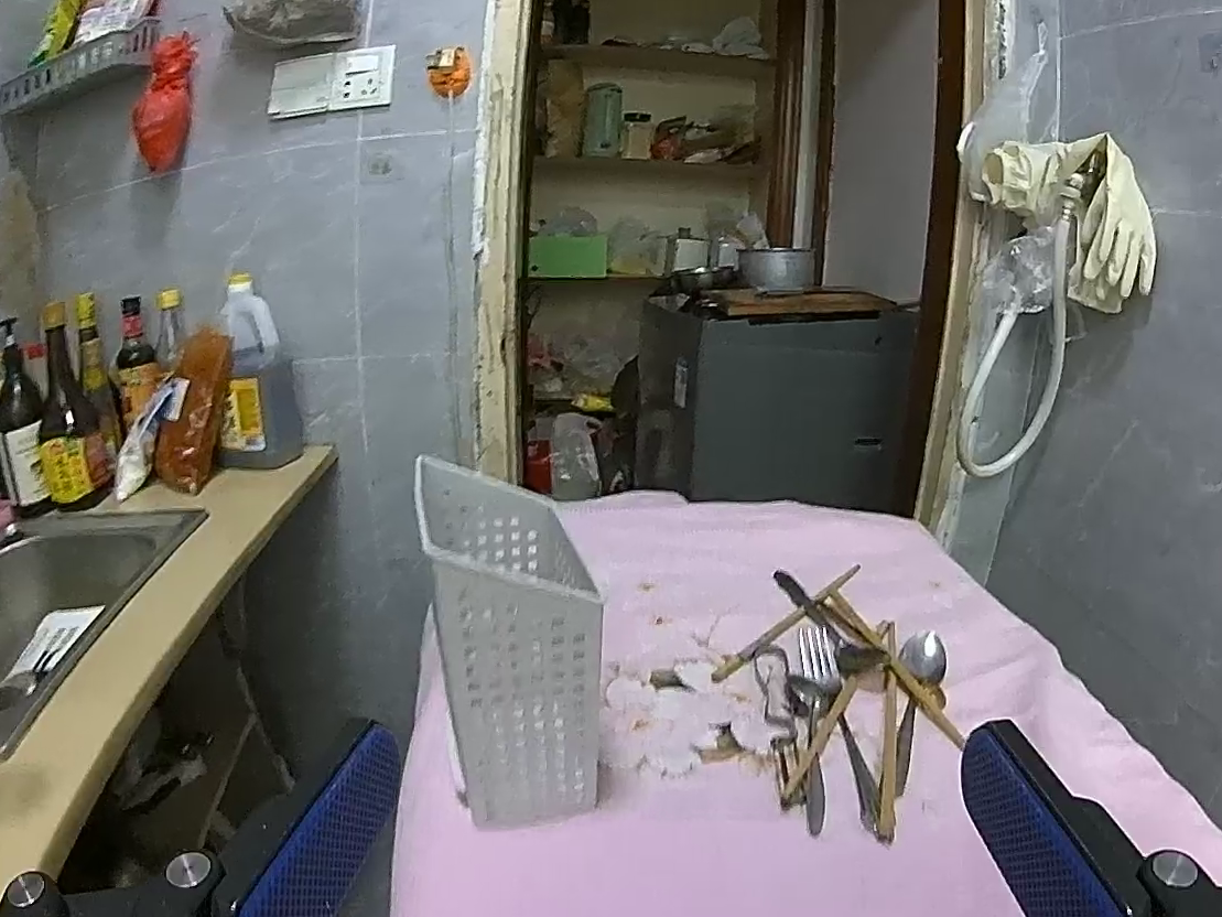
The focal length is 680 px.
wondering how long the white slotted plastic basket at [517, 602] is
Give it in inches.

7.3 in

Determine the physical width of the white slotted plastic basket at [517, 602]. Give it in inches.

2.8 in

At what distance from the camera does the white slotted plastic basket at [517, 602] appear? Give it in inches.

10.7 in

